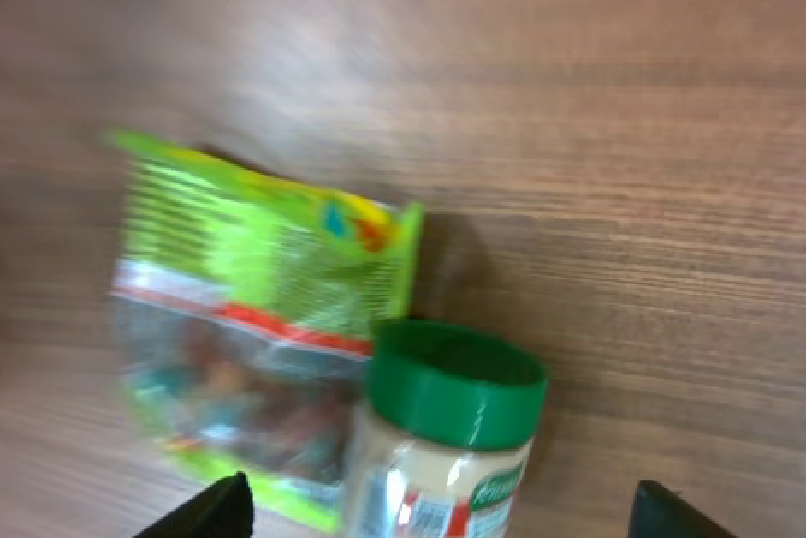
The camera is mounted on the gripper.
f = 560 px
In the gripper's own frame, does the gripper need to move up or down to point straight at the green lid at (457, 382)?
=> down
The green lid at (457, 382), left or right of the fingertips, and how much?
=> right by 5 millimeters
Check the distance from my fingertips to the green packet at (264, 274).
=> about 166 millimeters
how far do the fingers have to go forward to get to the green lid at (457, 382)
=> about 79 millimeters
